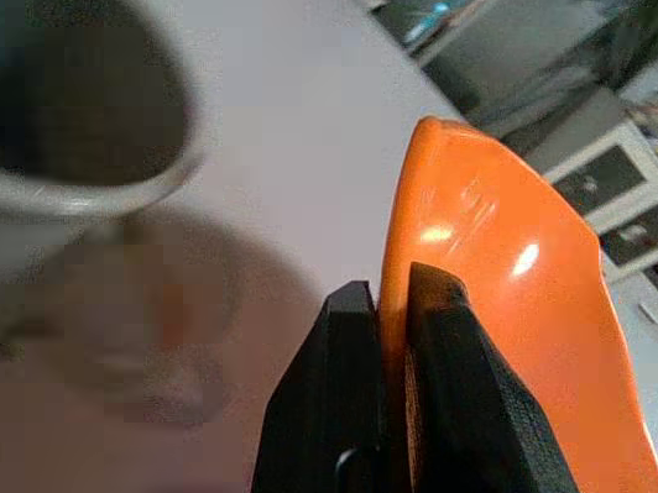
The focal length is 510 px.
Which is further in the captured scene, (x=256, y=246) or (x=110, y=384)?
(x=256, y=246)

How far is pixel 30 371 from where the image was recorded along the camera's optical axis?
0.127 metres

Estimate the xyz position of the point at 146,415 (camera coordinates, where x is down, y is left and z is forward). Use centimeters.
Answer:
(4.8, 5.2, 14.4)

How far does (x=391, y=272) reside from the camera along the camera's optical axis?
0.084 m

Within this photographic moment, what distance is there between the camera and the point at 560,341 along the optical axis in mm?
196

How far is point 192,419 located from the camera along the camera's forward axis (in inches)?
6.09

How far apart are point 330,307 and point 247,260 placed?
0.134 m

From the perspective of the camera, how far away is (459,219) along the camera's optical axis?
14.7cm

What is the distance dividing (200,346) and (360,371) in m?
0.114

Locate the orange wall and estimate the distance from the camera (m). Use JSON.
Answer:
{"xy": [528, 308], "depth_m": 0.188}

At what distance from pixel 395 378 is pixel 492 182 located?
91 mm

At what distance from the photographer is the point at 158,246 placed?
18.2cm

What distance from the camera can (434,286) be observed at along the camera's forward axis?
0.084 m

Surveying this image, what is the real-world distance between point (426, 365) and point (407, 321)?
0.012 meters

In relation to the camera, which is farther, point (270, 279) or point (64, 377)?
point (270, 279)

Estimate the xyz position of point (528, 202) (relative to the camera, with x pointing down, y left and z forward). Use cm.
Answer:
(-1.5, -6.7, 16.7)

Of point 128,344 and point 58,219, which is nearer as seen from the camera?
point 58,219

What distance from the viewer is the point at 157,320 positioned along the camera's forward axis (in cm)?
16.5
